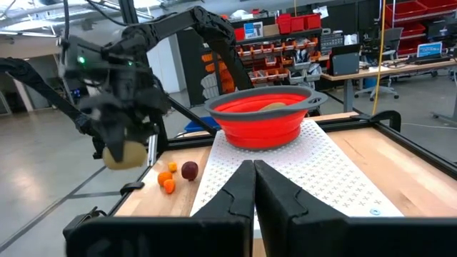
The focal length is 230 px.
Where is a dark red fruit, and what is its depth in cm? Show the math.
Location: (189, 170)
Endpoints: (189, 161), (189, 180)
Apparent span = 180 − 161 = 19 px
Actual span ≈ 4.8 cm
Depth = focal length × actual span ÷ apparent span = 230 × 4.8 ÷ 19 = 58.1 cm
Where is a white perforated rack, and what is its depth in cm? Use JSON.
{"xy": [310, 160], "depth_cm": 34.3}
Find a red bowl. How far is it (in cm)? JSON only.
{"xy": [258, 129], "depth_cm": 36.2}
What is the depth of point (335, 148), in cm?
36.9
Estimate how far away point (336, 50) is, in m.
2.250
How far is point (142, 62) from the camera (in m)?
0.460
